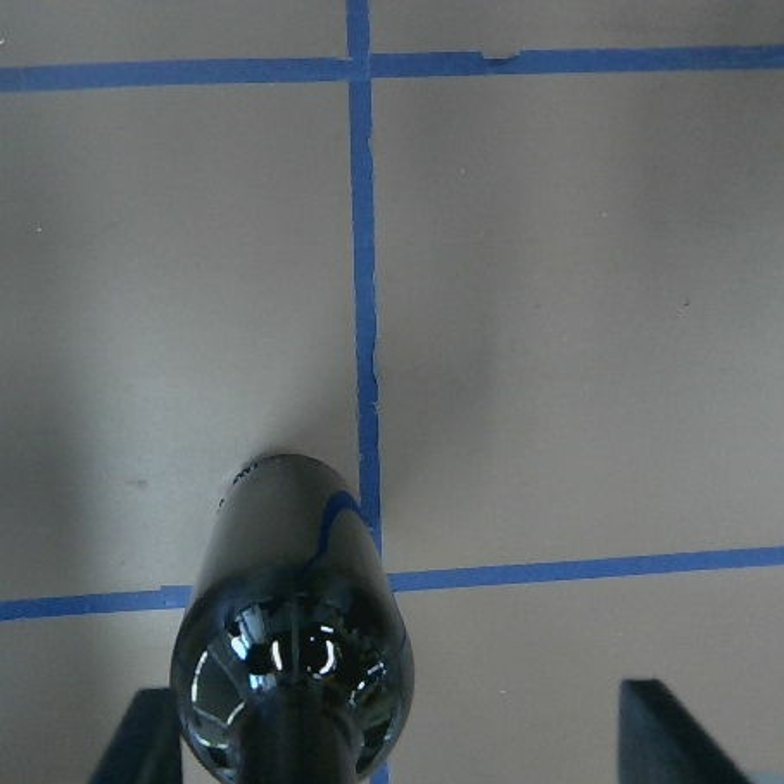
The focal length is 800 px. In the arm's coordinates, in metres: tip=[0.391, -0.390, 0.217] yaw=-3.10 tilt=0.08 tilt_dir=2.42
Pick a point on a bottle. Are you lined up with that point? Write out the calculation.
Bottle: pixel (294, 682)
Spot straight below the gripper: (358, 560)
Error right in the image ≈ -0.020 m
Error up in the image ≈ -0.019 m
Image right, in the arm's axes = (cos(yaw), sin(yaw)) = (cos(-3.10), sin(-3.10)) = (-0.999, -0.042)
Image up, in the arm's axes = (-sin(yaw), cos(yaw)) = (0.042, -0.999)
Move = error right · image right + error up · image up = -0.020 · (-0.999, -0.042) + (-0.019) · (0.042, -0.999) = (0.019, 0.020) m
Goal = tip + move = (0.391, -0.390) + (0.019, 0.020) = (0.410, -0.370) m
Distance to move = √(0.019² + 0.020²) = 0.028 m
Lined up (within 0.02 m)? 0.028 ≥ 0.02, so no
